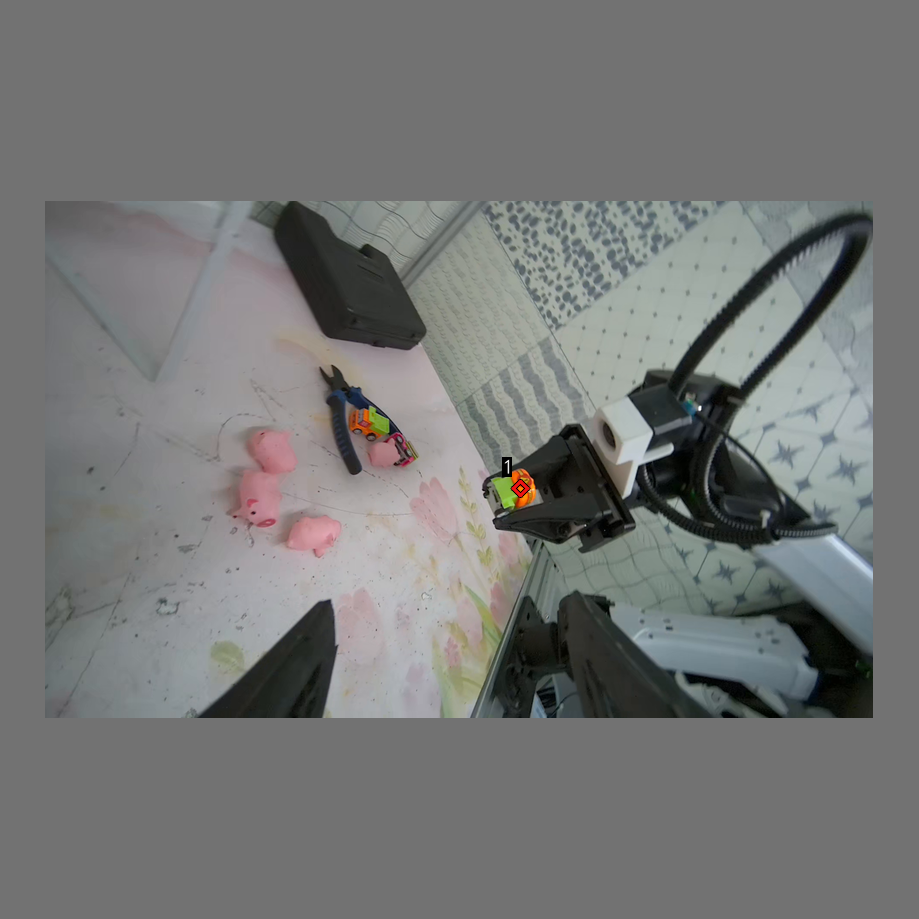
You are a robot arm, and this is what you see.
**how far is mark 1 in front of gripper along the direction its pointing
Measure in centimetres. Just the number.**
13.3

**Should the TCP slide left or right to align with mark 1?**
right

